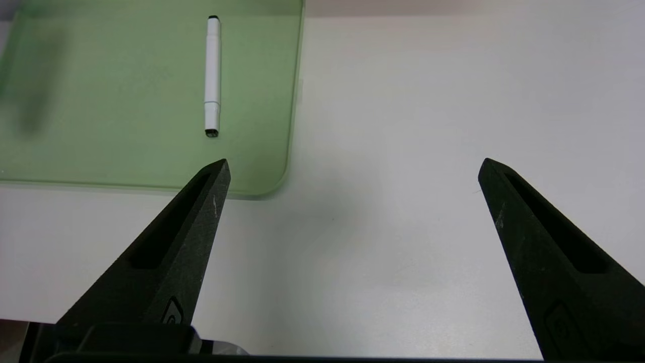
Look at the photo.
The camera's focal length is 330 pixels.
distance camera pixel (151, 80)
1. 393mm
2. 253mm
1
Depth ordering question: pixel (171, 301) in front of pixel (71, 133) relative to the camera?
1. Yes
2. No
1
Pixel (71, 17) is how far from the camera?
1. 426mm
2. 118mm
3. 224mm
1
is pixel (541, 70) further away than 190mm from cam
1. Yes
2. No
1
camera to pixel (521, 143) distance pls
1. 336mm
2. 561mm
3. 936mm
1
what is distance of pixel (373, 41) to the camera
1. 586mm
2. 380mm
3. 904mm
2
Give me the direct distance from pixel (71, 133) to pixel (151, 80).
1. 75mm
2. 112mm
2
